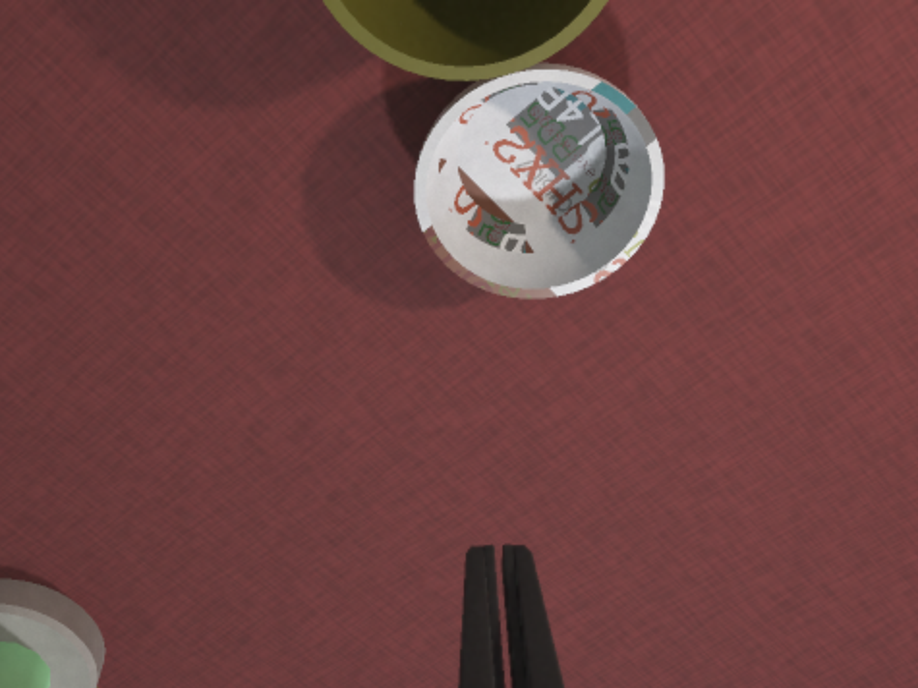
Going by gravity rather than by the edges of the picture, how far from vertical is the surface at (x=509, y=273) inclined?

Approx. 11°.

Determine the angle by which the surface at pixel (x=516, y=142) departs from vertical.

Approx. 90°.

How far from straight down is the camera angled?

Approx. 32°.

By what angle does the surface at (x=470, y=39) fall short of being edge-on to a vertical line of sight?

Approx. 4°.

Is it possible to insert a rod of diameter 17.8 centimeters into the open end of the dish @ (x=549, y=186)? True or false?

False.

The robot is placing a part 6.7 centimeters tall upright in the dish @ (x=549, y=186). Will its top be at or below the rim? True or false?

False.

